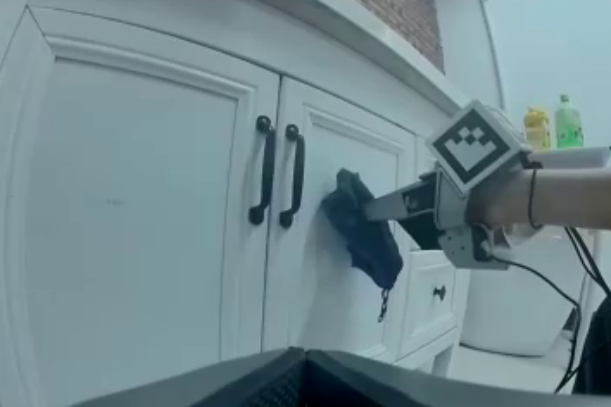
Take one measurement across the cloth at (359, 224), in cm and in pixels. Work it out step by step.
Real span ≈ 15.9 cm
Edge pixels: (337, 183), (393, 286)
Span in the image = sqrt((393 - 337)^2 + (286 - 183)^2) = 117 px
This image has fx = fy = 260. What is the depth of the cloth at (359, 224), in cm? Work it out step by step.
Distance = focal length * real span / span in the image = 260 * 15.9 / 117 = 35.3 cm
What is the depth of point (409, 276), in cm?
48.6
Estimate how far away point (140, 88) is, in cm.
21.8
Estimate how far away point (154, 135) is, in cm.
23.1
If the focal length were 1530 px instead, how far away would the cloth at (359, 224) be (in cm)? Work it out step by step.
Distance = focal length * real span / span in the image = 1530 * 15.9 / 117 = 207.9 cm
